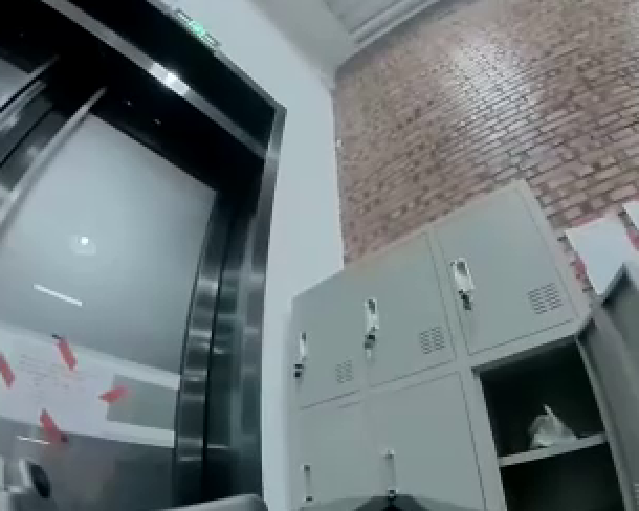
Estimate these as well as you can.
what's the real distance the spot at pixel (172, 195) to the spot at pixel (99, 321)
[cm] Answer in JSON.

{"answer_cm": 65}

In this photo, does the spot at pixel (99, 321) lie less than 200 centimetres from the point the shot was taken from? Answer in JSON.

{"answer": true}

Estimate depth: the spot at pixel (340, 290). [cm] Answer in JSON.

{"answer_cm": 105}

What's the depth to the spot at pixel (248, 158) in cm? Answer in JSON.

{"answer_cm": 163}

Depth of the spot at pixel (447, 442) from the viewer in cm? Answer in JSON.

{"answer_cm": 56}

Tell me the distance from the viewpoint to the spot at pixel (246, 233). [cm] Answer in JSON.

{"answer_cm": 136}

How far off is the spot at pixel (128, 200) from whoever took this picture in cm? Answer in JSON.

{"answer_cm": 125}

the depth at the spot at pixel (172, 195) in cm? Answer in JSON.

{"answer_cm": 141}

